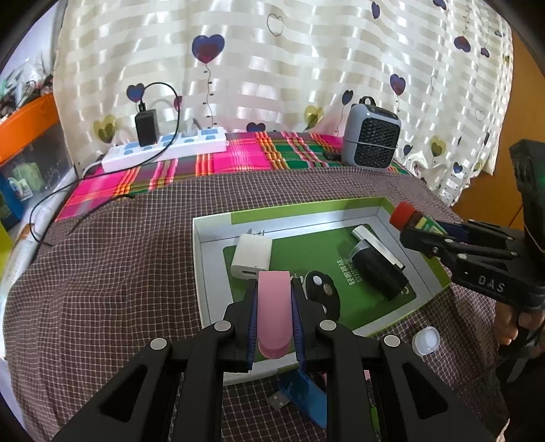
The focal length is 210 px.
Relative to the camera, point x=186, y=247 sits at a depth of 0.21 metres.
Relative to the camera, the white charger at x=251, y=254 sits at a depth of 0.18 metres.
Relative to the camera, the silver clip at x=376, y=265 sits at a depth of 0.18 metres.
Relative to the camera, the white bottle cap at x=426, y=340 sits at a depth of 0.14 metres.
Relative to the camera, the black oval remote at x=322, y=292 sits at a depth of 0.16 metres.
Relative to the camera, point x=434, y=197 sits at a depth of 0.36 metres.
